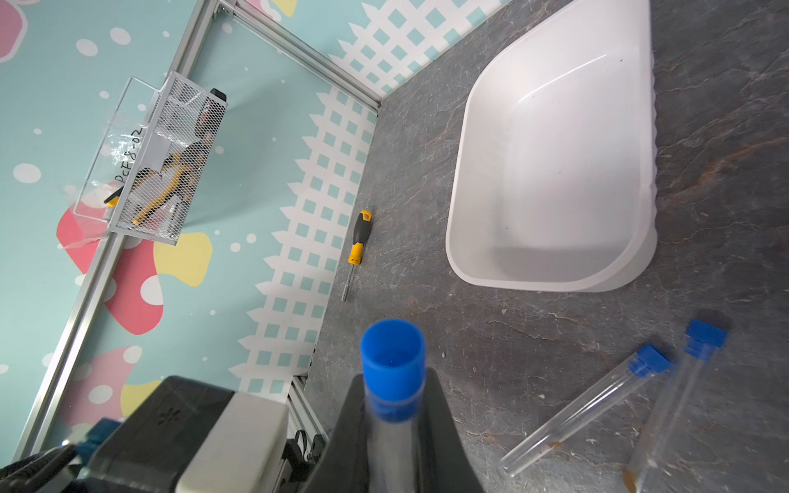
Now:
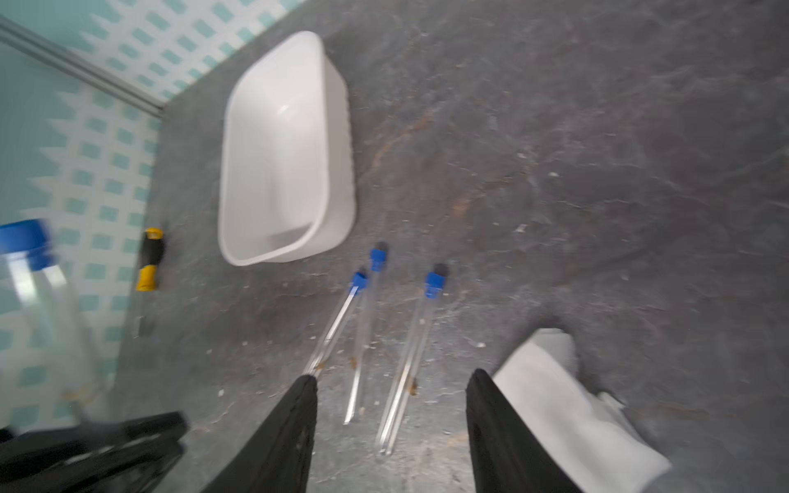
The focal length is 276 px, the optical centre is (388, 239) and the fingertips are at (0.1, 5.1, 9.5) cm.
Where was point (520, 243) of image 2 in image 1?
out of view
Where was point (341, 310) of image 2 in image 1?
[608, 387]
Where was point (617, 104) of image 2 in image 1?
out of view
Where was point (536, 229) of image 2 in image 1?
out of view
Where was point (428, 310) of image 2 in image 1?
out of view
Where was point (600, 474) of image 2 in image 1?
out of view
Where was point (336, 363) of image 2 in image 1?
[581, 452]
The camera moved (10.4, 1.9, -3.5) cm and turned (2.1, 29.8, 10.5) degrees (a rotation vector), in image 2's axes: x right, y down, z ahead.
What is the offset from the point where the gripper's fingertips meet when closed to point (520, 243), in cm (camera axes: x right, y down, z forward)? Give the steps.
Same point in image 1: out of view, so can't triangulate
Depth ≈ 22.7 cm
Right of the camera = (x − centre x) × depth ÷ focal length = (520 − 388) × 22.7 ÷ 276 = 10.9 cm
Down from the camera = (y − centre y) × depth ÷ focal length = (243 − 239) × 22.7 ÷ 276 = 0.3 cm
From the fingertips = (right, down, depth) − fingertips = (10.9, 0.3, 22.7) − (0.1, 5.1, 9.5) = (10.8, -4.8, 13.2) cm
Between the fingers? no
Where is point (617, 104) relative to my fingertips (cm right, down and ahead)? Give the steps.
Same point in image 1: out of view, so can't triangulate
Depth ≈ 21.3 cm
Right of the camera ≈ 17.8 cm
Down from the camera ≈ -9.7 cm
From the fingertips = (right, down, depth) − fingertips = (17.8, -9.7, 21.3) − (0.1, 5.1, 9.5) = (17.7, -14.8, 11.8) cm
Between the fingers? no
